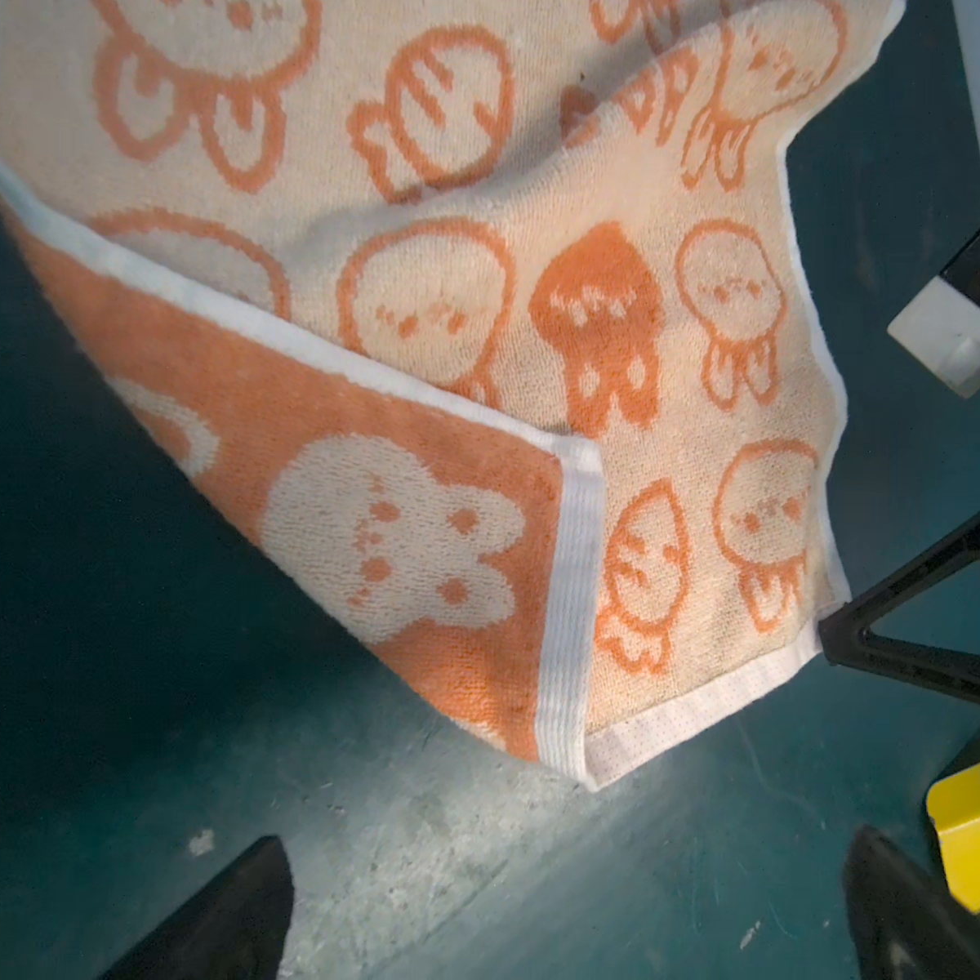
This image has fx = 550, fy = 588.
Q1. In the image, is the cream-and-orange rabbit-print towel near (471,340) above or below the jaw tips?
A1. above

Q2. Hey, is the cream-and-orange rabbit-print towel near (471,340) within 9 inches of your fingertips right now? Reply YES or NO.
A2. YES

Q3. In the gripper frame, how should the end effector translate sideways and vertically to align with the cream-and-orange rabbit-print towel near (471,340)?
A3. 1.0 inches left, then 2.3 inches up

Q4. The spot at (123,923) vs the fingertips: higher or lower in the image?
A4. lower

